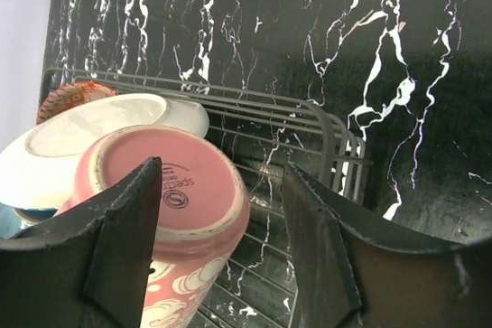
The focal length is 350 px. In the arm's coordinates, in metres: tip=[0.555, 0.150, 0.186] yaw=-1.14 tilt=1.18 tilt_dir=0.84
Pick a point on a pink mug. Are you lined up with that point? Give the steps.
Pink mug: pixel (205, 210)
Spot straight below the gripper: (375, 167)
Gap right in the image ≈ -0.011 m
Gap up in the image ≈ -0.018 m
Image right, in the arm's axes = (cos(yaw), sin(yaw)) = (cos(-1.14), sin(-1.14)) = (0.418, -0.909)
Image up, in the arm's axes = (-sin(yaw), cos(yaw)) = (0.909, 0.418)
Move = gap right × image right + gap up × image up = -0.011 × (0.418, -0.909) + (-0.018) × (0.909, 0.418) = (-0.021, 0.002) m
New position = tip + move = (0.555, 0.150) + (-0.021, 0.002) = (0.534, 0.152) m
Distance to move = √((-0.021)² + 0.002²) = 0.021 m
Lined up (within 0.02 m)? 0.021 ≥ 0.02, so no
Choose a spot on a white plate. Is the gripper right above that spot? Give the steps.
White plate: pixel (32, 172)
Spot straight below the gripper: (375, 167)
Gap right in the image ≈ -0.186 m
Gap up in the image ≈ 0.000 m
Image right, in the arm's axes = (cos(yaw), sin(yaw)) = (cos(-1.14), sin(-1.14)) = (0.418, -0.909)
Image up, in the arm's axes = (-sin(yaw), cos(yaw)) = (0.909, 0.418)
Move = gap right × image right + gap up × image up = -0.186 × (0.418, -0.909) + 0.000 × (0.909, 0.418) = (-0.078, 0.169) m
New position = tip + move = (0.555, 0.150) + (-0.078, 0.169) = (0.477, 0.319) m
Distance to move = √((-0.078)² + 0.169²) = 0.186 m
Lined up (within 0.02 m)? 0.186 ≥ 0.02, so no
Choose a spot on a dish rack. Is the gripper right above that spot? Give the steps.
Dish rack: pixel (263, 131)
Spot straight below the gripper: (375, 167)
Gap right in the image ≈ -0.106 m
Gap up in the image ≈ 0.038 m
Image right, in the arm's axes = (cos(yaw), sin(yaw)) = (cos(-1.14), sin(-1.14)) = (0.418, -0.909)
Image up, in the arm's axes = (-sin(yaw), cos(yaw)) = (0.909, 0.418)
Move = gap right × image right + gap up × image up = -0.106 × (0.418, -0.909) + 0.038 × (0.909, 0.418) = (-0.010, 0.112) m
New position = tip + move = (0.555, 0.150) + (-0.010, 0.112) = (0.545, 0.262) m
Distance to move = √((-0.010)² + 0.112²) = 0.112 m
Lined up (within 0.02 m)? 0.112 ≥ 0.02, so no
